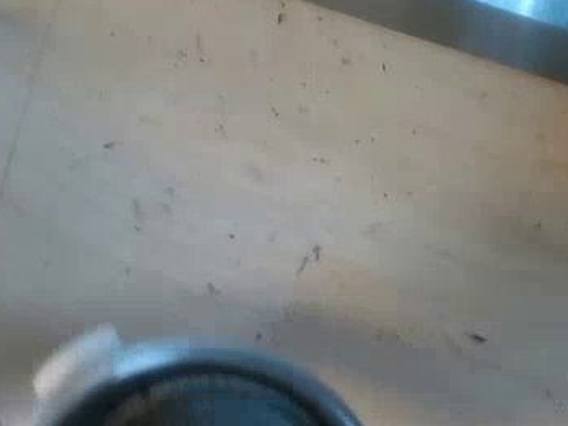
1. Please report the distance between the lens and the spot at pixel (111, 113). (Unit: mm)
Looking through the camera, the spot at pixel (111, 113) is about 301 mm away.
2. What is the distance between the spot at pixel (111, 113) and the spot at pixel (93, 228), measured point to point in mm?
Measured point to point, the spot at pixel (111, 113) and the spot at pixel (93, 228) are 34 mm apart.
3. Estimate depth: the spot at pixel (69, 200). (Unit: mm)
The picture puts the spot at pixel (69, 200) at a depth of 301 mm.
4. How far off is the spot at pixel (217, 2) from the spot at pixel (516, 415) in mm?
Taking depth into account, the spot at pixel (516, 415) and the spot at pixel (217, 2) are 147 mm apart.
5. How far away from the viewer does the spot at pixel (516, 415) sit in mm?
The spot at pixel (516, 415) has a depth from the camera of 273 mm.
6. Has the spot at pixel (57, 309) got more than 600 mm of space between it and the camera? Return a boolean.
False
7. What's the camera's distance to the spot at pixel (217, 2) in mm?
The spot at pixel (217, 2) has a depth from the camera of 298 mm.
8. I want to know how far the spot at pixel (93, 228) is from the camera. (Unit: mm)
Seen from the camera, the spot at pixel (93, 228) lies at a depth of 299 mm.
